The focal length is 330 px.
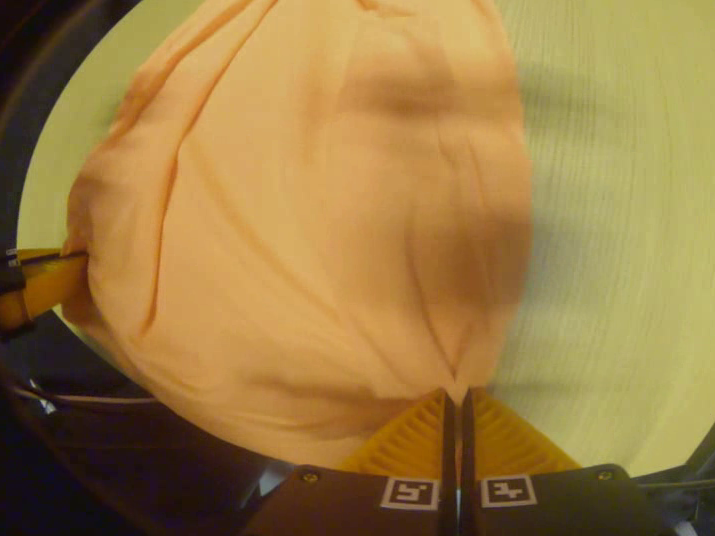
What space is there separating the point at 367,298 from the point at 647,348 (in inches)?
4.93

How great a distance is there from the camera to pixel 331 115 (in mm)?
125

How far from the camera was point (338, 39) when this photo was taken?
0.122 metres

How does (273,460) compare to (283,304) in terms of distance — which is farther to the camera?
(273,460)

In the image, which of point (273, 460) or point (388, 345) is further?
point (273, 460)

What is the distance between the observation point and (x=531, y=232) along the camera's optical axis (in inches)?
4.20

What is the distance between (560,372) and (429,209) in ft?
0.303

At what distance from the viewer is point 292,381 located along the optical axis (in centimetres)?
14.1

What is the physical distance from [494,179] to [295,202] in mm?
80

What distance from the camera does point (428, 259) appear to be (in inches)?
4.56

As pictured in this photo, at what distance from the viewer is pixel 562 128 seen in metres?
0.102

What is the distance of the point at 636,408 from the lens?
0.093 metres

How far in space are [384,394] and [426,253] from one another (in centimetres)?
7.1

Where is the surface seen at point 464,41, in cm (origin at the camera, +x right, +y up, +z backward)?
(3.9, 12.0, -10.8)

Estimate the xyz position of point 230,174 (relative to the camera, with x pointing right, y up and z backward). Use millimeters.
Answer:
(-63, 47, -139)

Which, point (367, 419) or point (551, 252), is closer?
point (551, 252)

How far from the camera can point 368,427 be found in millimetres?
133

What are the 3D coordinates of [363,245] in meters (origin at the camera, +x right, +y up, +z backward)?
(0.002, 0.010, -0.122)

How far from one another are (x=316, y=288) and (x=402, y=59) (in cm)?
11.9

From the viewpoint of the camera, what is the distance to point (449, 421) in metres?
0.104

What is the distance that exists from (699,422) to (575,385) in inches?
4.23
